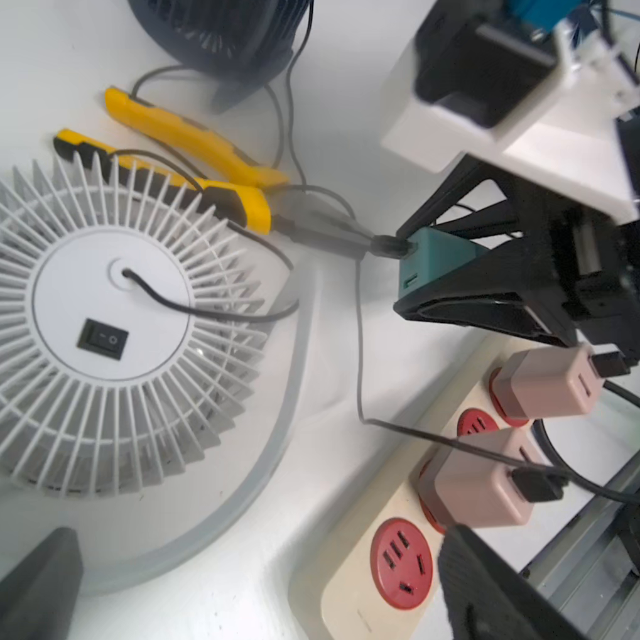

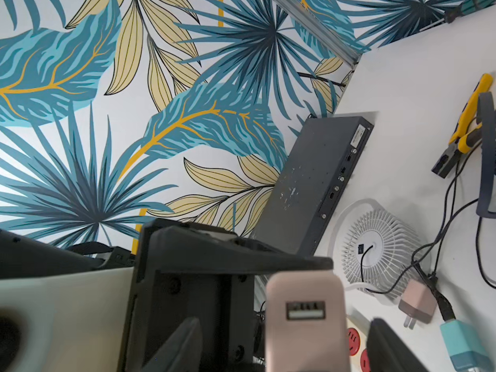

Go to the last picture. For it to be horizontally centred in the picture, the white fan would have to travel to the left.
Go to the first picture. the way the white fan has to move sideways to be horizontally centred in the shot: right.
